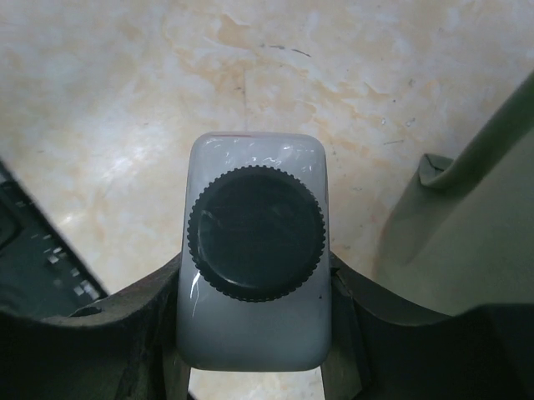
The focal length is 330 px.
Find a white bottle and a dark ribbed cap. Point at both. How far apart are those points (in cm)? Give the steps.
White bottle: at (250, 338), depth ~ 9.3 cm
Dark ribbed cap: at (257, 232), depth ~ 8.4 cm
Difference across the image ~ 3.1 cm
Depth difference = 9.3 - 8.4 = 0.9 cm
Total distance = sqrt(difference across the image**2 + depth difference**2) = sqrt(3.1**2 + 0.9**2) = 3.2 cm
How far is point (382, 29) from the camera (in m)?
0.31
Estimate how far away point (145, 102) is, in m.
0.30
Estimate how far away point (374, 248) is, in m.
0.29
